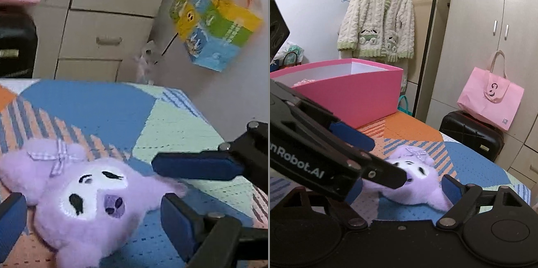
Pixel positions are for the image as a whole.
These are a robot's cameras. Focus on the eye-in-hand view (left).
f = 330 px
In the depth comparison of the purple plush toy at pixel (x=87, y=203) and point (x=184, y=31), the closer one is the purple plush toy at pixel (x=87, y=203).
Between point (x=86, y=32) and point (x=29, y=223), the lens is nearest to point (x=29, y=223).
Measured from the camera, point (x=118, y=9) is 1066 mm away.
Between point (x=204, y=237) and point (x=43, y=165), the one lying at greater depth is point (x=43, y=165).
The camera is separated from point (x=212, y=50) by 798 mm.
